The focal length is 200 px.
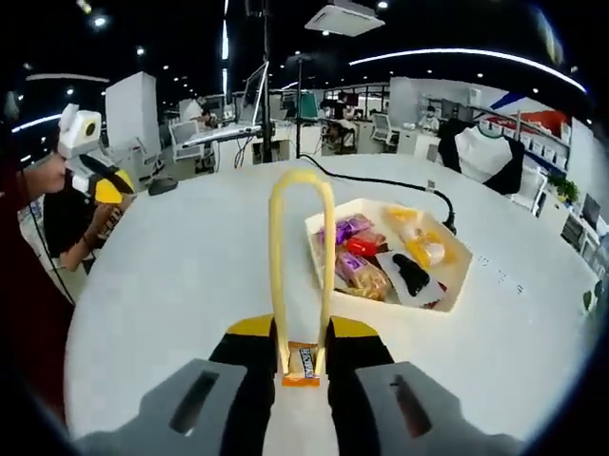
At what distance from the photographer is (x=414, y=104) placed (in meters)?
3.771

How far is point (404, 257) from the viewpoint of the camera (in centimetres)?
18.7

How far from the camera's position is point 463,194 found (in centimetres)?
43.6

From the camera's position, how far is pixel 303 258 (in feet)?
0.785

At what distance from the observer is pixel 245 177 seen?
0.524 m

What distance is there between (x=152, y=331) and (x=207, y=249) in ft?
0.459

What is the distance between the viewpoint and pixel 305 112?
1.634 meters

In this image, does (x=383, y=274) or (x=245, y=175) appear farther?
(x=245, y=175)

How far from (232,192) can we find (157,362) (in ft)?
1.235

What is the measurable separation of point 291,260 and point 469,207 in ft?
1.482

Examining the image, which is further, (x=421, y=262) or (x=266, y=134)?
(x=266, y=134)

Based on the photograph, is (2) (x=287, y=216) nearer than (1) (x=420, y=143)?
Yes

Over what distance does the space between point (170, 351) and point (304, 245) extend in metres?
0.204

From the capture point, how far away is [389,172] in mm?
560

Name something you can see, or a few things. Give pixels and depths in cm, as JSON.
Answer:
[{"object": "white table", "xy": [171, 286], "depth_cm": 19.5}, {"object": "orange-wrapped snack", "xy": [302, 366], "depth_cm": 11.0}]

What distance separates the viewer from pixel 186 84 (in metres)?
3.629

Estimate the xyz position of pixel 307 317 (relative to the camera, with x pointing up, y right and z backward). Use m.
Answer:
(-0.083, 0.006, -0.169)

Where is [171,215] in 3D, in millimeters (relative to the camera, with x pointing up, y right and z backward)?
(24, -265, -347)
